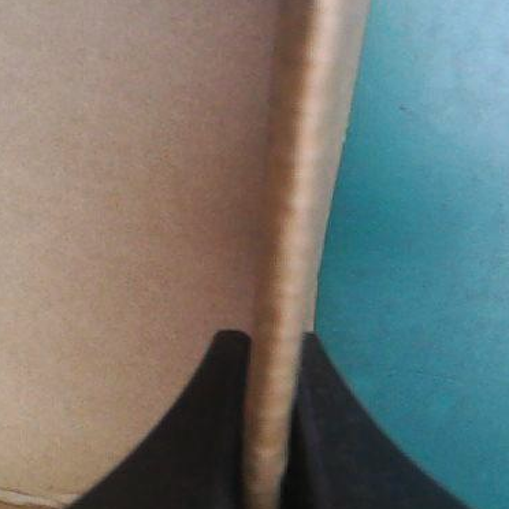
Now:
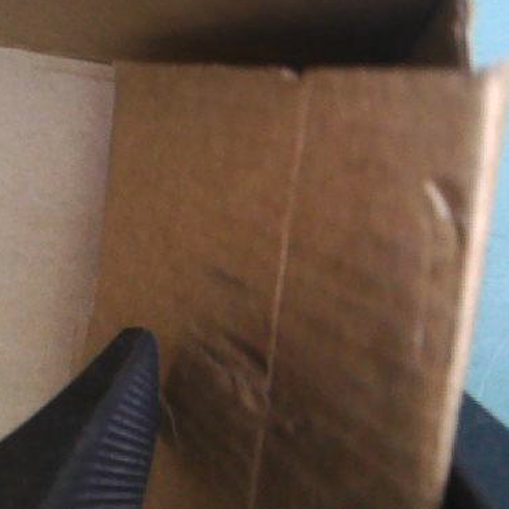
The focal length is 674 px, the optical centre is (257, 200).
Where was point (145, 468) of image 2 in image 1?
on the gripper
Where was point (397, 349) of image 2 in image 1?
moved
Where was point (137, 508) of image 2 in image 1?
on the gripper
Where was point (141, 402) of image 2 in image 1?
on the gripper
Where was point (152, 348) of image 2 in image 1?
on the gripper
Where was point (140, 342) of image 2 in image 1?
on the gripper
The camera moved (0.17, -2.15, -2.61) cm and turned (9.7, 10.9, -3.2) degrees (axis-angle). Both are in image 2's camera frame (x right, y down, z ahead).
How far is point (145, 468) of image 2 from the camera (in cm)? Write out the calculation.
Same point in image 1: it moves with the camera, so can't triangulate
Depth ~ 11.2 cm
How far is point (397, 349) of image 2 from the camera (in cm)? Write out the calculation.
Same point in image 1: it moved, so can't triangulate
Depth ~ 7.9 cm
